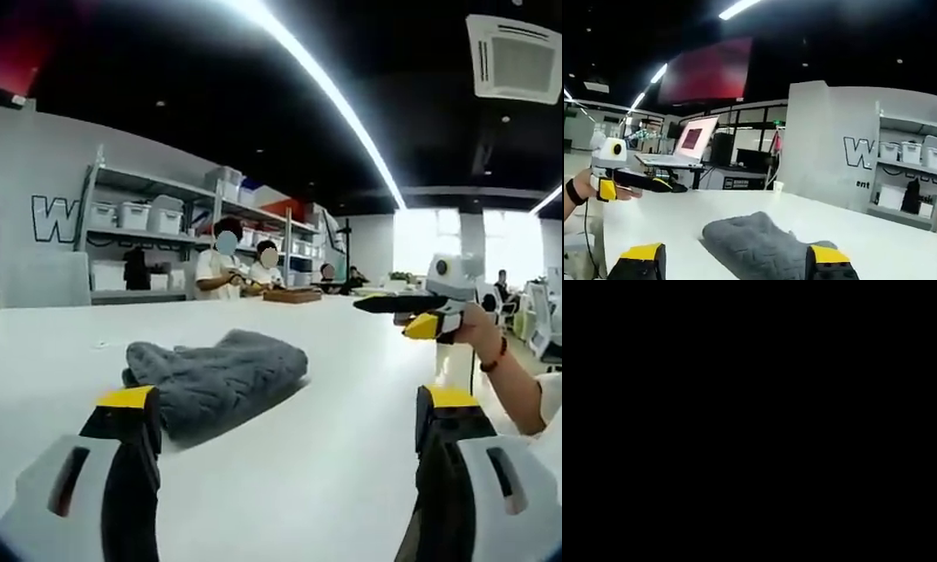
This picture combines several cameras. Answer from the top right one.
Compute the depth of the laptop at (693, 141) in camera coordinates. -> Around 83.5cm.
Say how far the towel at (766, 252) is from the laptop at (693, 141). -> Roughly 71.1cm in a straight line.
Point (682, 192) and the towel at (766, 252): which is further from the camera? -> Point (682, 192) is the more distant one.
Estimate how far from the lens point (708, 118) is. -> It's 83.2cm away.
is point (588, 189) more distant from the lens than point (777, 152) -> No
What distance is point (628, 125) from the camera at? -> 491.6cm from the camera.
